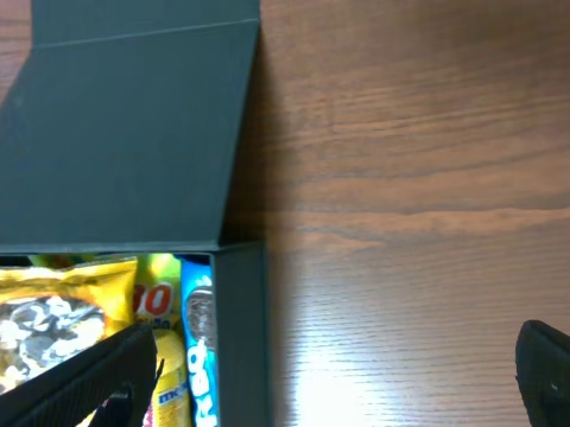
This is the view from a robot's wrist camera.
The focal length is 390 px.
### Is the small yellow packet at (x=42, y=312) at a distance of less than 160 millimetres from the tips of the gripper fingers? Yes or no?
No.

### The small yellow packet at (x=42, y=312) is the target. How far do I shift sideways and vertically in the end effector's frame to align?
Left: 194 millimetres; down: 97 millimetres.

